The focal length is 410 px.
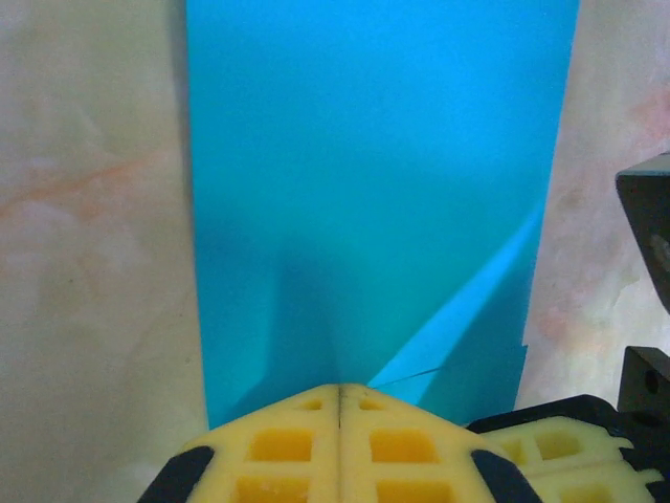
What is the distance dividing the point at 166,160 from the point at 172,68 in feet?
0.05

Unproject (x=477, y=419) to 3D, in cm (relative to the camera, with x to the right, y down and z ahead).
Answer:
(4.2, 4.9, 11.9)

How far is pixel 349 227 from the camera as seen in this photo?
88mm

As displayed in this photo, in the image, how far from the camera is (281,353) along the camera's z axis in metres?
0.08

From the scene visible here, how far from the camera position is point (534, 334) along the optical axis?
14.4 centimetres

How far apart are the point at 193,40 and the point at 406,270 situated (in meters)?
0.07

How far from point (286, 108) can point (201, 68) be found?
0.053ft

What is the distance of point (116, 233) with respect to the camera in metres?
0.06

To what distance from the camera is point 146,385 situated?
0.07m

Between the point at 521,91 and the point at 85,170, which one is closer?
the point at 85,170

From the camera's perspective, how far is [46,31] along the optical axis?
0.06m

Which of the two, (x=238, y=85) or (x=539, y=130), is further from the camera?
(x=539, y=130)

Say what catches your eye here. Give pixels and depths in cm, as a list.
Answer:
- narrower strip (366,189): 8.9 cm
- table (95,263): 6.3 cm

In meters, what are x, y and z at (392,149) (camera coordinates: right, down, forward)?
(0.013, -0.022, 0.091)

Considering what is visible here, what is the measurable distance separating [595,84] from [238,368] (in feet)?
0.49

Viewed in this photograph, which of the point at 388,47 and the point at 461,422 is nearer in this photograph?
the point at 388,47

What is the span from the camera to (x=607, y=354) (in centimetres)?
18.6

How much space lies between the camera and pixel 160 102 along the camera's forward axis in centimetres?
6.4
